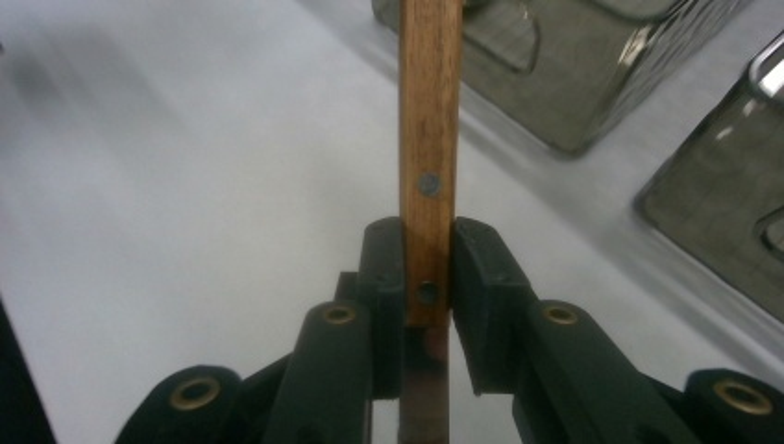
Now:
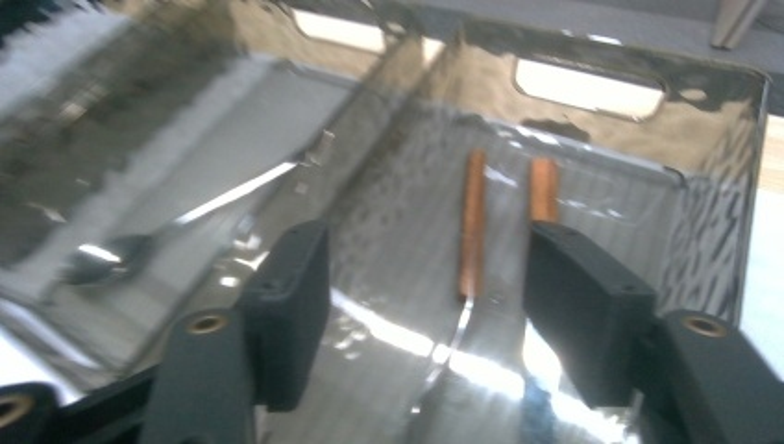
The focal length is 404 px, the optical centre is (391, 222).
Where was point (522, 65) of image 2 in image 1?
out of view
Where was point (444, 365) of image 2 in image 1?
out of view
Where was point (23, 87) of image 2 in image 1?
out of view
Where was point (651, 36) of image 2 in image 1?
out of view
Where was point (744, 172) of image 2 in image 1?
out of view
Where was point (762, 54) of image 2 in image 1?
out of view
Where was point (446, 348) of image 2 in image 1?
out of view
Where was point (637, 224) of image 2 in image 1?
out of view
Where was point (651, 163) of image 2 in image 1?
out of view
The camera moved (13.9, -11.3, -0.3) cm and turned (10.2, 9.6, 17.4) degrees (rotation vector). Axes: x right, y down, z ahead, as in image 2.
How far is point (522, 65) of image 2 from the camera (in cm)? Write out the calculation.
Same point in image 1: out of view, so can't triangulate
Estimated depth ≈ 24.9 cm
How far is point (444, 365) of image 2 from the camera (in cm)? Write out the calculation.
Same point in image 1: out of view, so can't triangulate
Estimated depth ≈ 20.6 cm
